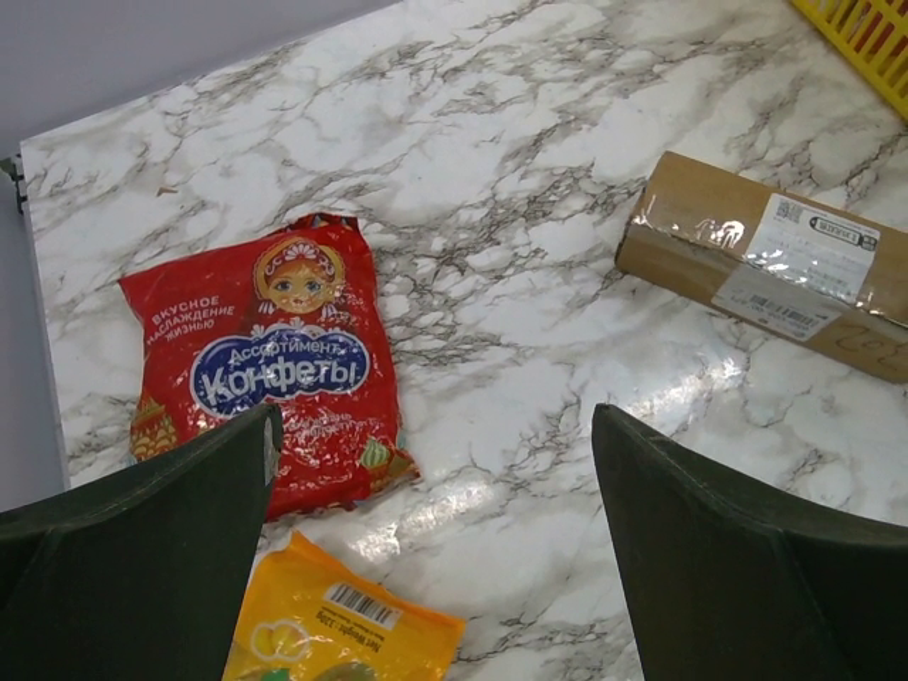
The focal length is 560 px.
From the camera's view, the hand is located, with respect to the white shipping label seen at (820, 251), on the left.
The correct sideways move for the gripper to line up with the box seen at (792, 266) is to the right.
